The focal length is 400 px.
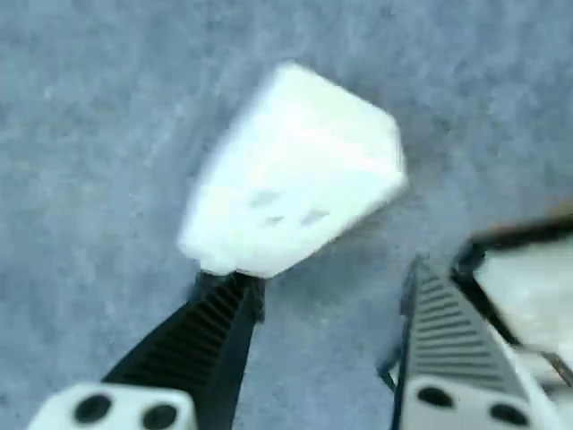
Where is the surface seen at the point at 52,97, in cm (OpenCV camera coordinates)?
(-5.3, -2.7, 9.2)

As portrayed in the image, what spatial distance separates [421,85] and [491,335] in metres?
0.06

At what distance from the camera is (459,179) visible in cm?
12.0

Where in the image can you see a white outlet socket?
(295, 171)

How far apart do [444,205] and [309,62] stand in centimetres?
6.1

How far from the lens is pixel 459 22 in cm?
9.6

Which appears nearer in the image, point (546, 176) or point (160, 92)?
point (160, 92)

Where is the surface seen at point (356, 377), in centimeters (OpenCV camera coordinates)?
(2.8, 6.5, 16.4)

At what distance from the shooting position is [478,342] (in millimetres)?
91

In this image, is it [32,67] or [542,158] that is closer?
[32,67]

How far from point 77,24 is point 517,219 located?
0.438 feet

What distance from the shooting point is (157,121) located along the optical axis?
99 mm

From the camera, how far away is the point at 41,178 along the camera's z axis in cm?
10.2

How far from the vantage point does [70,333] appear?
131mm

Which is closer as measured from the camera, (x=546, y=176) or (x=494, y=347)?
(x=494, y=347)

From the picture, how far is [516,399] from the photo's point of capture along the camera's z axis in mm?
74

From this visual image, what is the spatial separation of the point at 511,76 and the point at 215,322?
3.90 inches

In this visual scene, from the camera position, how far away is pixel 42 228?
0.11 meters
